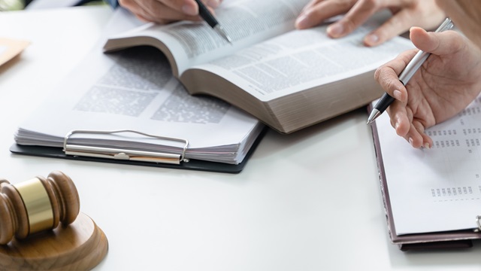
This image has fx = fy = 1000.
range the black pen @ x=406, y=75 to the black clipboard @ x=183, y=165 ... 23cm
the metal clip on clipboard @ x=125, y=152 actual length ... 12cm
the black pen @ x=406, y=75 end-to-end length ... 12cm
